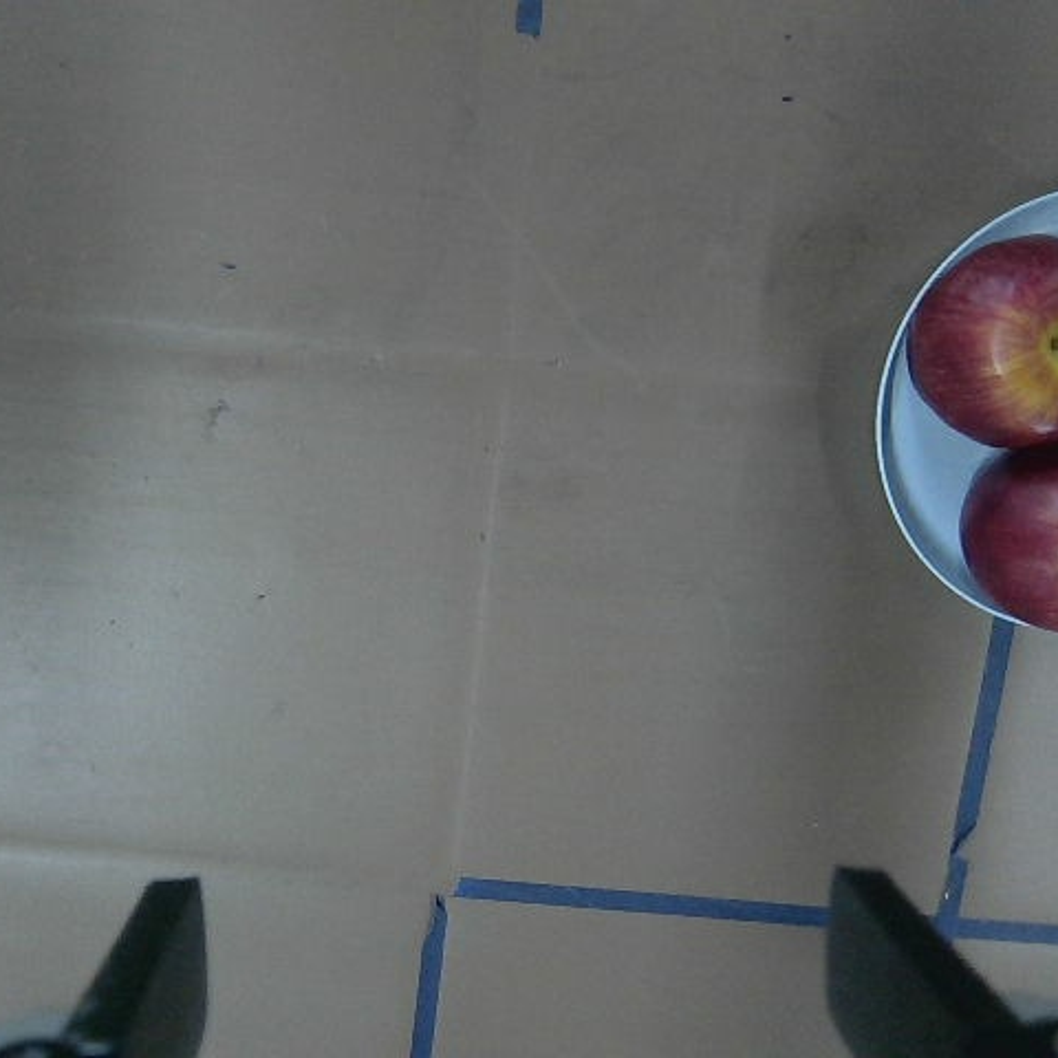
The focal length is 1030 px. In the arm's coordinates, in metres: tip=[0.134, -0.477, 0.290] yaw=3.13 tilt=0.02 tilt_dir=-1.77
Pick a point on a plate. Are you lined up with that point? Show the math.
Plate: pixel (926, 457)
Going straight down, the gripper lands at: (461, 597)
Offset right in the image ≈ 0.198 m
Offset up in the image ≈ 0.057 m
Image right, in the arm's axes = (cos(yaw), sin(yaw)) = (cos(3.13), sin(3.13)) = (-1.000, 0.012)
Image up, in the arm's axes = (-sin(yaw), cos(yaw)) = (-0.012, -1.000)
Move = offset right * image right + offset up * image up = 0.198 * (-1.000, 0.012) + 0.057 * (-0.012, -1.000) = (-0.199, -0.055) m
Goal = tip + move = (0.134, -0.477) + (-0.199, -0.055) = (-0.065, -0.532) m
Length of the move = sqrt((-0.199)^2 + (-0.055)^2) = 0.206 m
Lined up (within 0.02 m)? 0.206 >= 0.02, so no
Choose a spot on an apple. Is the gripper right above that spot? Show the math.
Apple: pixel (1026, 331)
Going straight down, the gripper lands at: (461, 597)
Offset right in the image ≈ 0.202 m
Offset up in the image ≈ 0.104 m
Image right, in the arm's axes = (cos(yaw), sin(yaw)) = (cos(3.13), sin(3.13)) = (-1.000, 0.012)
Image up, in the arm's axes = (-sin(yaw), cos(yaw)) = (-0.012, -1.000)
Move = offset right * image right + offset up * image up = 0.202 * (-1.000, 0.012) + 0.104 * (-0.012, -1.000) = (-0.203, -0.102) m
Goal = tip + move = (0.134, -0.477) + (-0.203, -0.102) = (-0.069, -0.579) m
Length of the move = sqrt((-0.203)^2 + (-0.102)^2) = 0.227 m
Lined up (within 0.02 m)? 0.227 >= 0.02, so no
